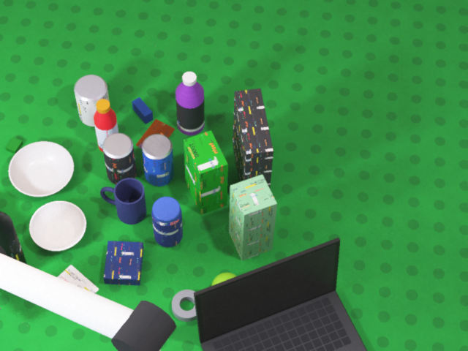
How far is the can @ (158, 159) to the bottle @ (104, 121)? 0.15 meters
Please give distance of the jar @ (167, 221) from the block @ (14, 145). 0.45 meters
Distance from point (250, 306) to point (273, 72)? 0.66 meters
